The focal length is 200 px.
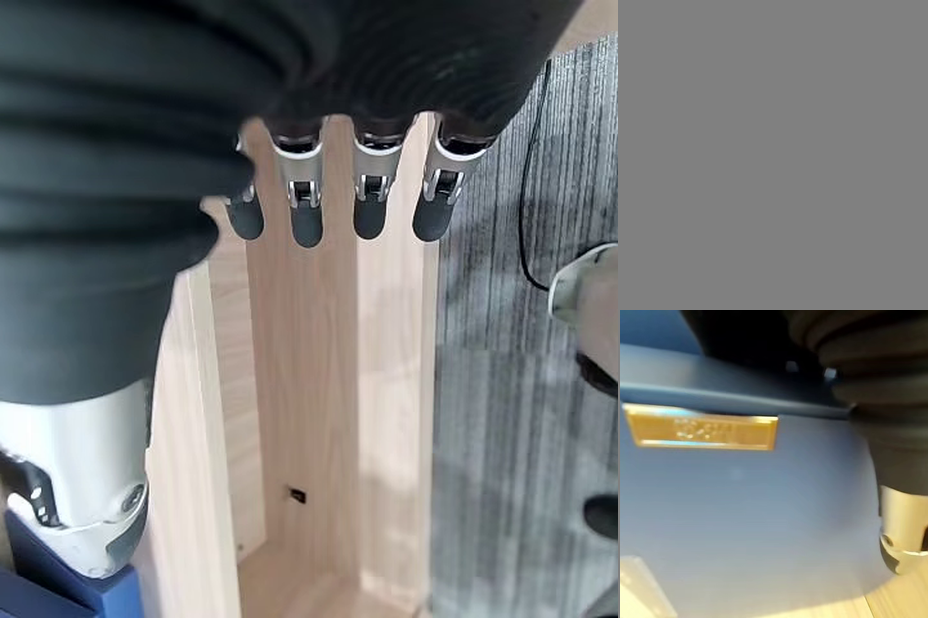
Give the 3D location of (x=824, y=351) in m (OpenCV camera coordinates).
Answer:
(0.016, -0.035, 0.063)

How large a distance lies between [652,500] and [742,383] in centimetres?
6.3

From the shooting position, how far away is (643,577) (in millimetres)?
123

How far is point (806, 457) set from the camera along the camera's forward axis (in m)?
0.082

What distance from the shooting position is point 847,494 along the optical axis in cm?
9.9

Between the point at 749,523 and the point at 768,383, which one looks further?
the point at 749,523

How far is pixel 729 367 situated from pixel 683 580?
0.438ft

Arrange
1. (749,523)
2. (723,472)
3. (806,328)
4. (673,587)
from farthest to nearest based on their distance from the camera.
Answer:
(673,587), (749,523), (723,472), (806,328)

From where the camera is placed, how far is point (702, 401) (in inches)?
2.53

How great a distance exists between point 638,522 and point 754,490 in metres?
0.058

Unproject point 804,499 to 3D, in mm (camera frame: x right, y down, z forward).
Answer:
(15, 17, 97)

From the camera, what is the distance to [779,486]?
9.1 centimetres

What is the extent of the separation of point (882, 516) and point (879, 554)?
0.084 meters

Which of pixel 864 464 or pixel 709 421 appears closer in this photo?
pixel 709 421

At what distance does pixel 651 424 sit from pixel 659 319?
8.6 cm

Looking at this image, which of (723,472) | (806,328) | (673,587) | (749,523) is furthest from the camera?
(673,587)

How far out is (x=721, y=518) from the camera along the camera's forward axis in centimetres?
10.2

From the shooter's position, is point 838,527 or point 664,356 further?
point 838,527

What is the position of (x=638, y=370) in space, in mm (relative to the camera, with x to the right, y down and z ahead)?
(-43, -29, 69)

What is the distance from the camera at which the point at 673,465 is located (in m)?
0.079

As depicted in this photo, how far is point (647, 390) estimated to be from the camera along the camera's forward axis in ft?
0.205

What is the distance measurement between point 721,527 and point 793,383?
0.259 ft

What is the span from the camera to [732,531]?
0.111 meters
